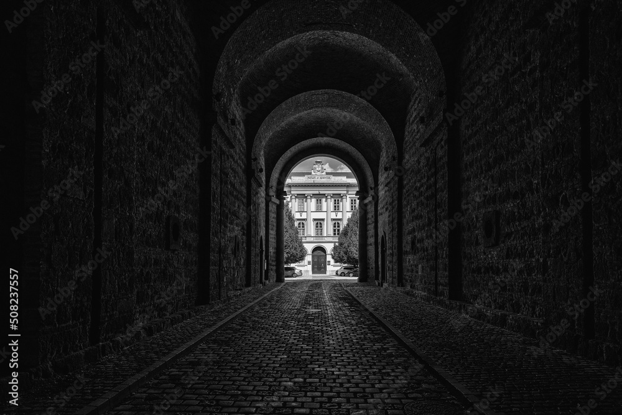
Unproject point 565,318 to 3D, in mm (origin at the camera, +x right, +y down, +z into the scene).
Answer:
(3394, 1487, 6398)

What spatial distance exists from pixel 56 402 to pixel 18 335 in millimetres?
954

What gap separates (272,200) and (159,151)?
1927cm

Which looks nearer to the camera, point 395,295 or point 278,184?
point 395,295

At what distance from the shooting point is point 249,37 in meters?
13.4

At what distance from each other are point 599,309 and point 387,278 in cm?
1613

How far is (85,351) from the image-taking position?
5520 millimetres

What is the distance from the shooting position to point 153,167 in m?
8.45

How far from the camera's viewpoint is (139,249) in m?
7.73

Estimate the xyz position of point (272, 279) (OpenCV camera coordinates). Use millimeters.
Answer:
(-2258, 4223, 28281)

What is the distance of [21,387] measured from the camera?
4285 mm

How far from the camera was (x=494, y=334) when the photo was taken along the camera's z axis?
766 centimetres

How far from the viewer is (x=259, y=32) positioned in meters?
13.6

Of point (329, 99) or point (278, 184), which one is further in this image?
point (278, 184)

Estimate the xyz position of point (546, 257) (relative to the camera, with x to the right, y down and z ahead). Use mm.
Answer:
(3459, 740, 7039)

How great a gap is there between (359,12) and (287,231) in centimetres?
4255

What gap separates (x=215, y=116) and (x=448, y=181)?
20.1 feet

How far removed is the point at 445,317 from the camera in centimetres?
991

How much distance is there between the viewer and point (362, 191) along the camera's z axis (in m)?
29.3

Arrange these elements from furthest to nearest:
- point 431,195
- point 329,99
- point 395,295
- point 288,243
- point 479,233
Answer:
point 288,243 > point 329,99 > point 395,295 > point 431,195 > point 479,233

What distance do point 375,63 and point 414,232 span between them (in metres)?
6.24

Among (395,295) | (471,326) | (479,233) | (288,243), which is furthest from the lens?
(288,243)

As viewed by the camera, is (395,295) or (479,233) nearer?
(479,233)
